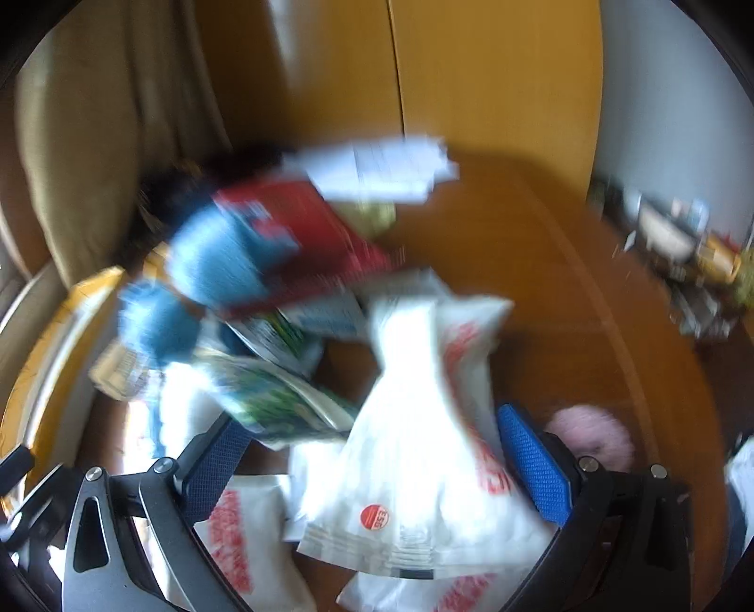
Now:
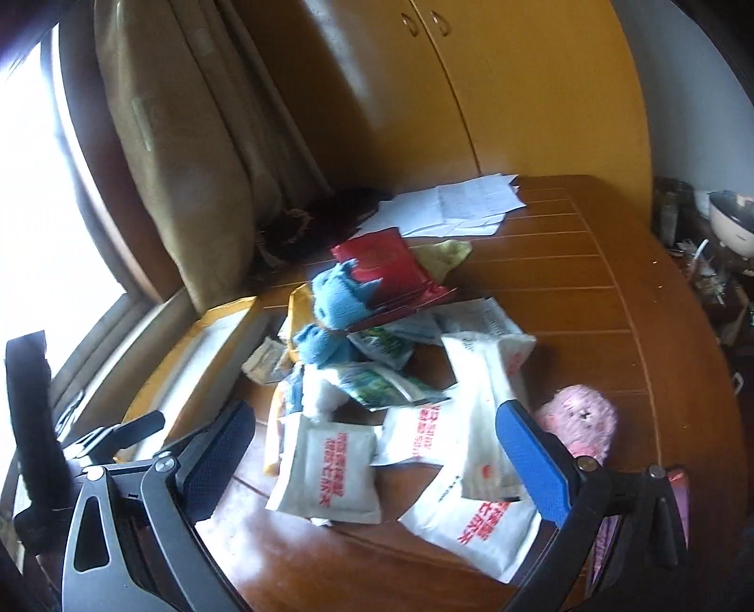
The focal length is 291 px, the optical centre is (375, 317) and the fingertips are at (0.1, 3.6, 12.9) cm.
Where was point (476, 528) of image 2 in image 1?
[452, 606]
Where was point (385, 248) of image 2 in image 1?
[291, 197]
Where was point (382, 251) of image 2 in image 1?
[287, 200]
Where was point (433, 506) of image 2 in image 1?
[385, 580]
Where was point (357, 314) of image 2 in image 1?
[242, 282]
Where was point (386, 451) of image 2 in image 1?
[302, 512]
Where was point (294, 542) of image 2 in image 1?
out of view
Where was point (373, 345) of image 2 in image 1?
[267, 339]
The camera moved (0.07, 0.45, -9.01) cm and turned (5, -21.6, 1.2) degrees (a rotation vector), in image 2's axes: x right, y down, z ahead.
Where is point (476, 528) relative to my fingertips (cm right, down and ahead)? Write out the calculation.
In image 1: (452, 606)
Lens distortion: too large to triangulate
Depth ≈ 12.5 cm
Right of the camera ≈ 5.7 cm
Down from the camera ≈ 12.0 cm
From the fingertips = (right, down, depth) − fingertips = (5.7, 12.0, 12.5) − (0.1, 3.6, 12.9) = (5.6, 8.4, -0.4) cm
If I closed now, would that point be between the fingertips? no
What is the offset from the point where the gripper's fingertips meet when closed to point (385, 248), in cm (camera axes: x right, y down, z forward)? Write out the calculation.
In image 1: (291, 197)
Lens distortion: too large to triangulate
Depth ≈ 28.8 cm
Right of the camera ≈ 1.0 cm
Down from the camera ≈ -7.0 cm
From the fingertips = (right, down, depth) − fingertips = (1.0, -7.0, 28.8) − (0.1, 3.6, 12.9) = (0.9, -10.6, 15.9) cm
If I closed now, would that point be between the fingertips? no
